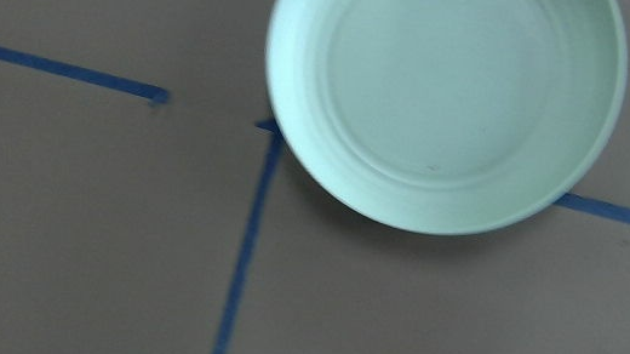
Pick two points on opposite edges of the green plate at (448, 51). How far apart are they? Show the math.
Actual size: about 22.9 cm
Edges: (267, 63), (625, 63)
Size in the image = 625 - 267 = 358 px
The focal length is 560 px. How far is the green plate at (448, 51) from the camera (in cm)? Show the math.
Depth = focal length * actual size / size in the image = 560 * 22.9 / 358 = 35.8 cm
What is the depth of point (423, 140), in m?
0.38
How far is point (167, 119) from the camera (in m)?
0.42
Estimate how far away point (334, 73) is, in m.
0.39
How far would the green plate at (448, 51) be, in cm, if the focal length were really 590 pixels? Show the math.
Depth = focal length * actual size / size in the image = 590 * 22.9 / 358 = 37.7 cm
